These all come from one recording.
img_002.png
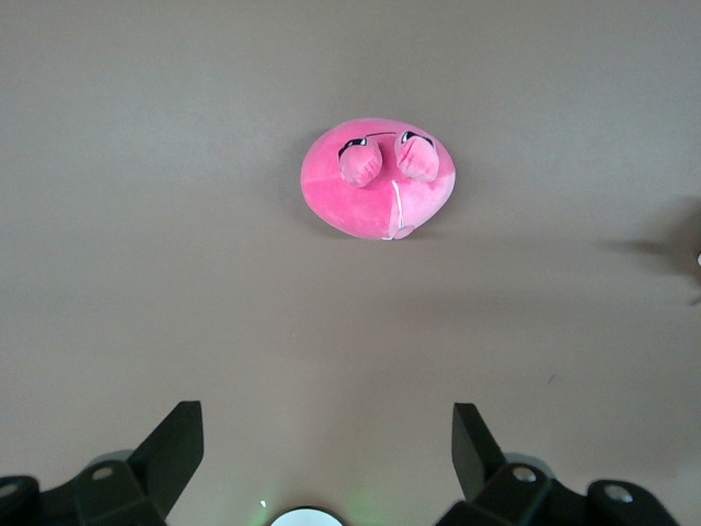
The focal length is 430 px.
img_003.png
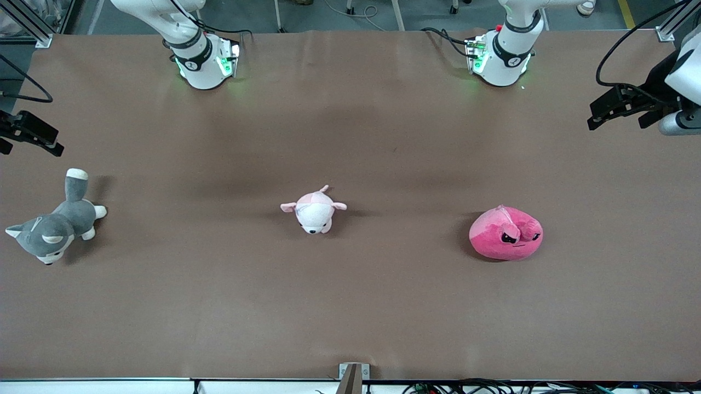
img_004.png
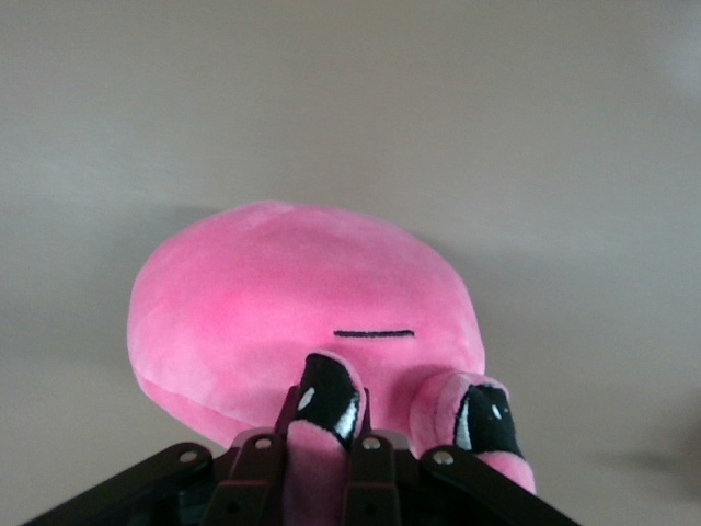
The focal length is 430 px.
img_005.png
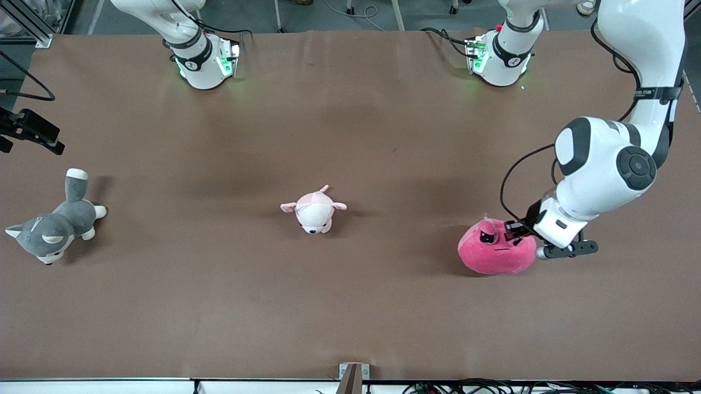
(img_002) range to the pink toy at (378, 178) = 0.478 m.
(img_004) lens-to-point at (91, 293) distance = 0.313 m.
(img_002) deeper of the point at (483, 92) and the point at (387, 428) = The point at (387, 428).
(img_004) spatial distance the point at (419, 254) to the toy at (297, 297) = 0.141 m.
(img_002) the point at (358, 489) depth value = 0.702 m.
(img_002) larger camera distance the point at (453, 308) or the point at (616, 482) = The point at (453, 308).
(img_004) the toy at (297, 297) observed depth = 0.202 m.
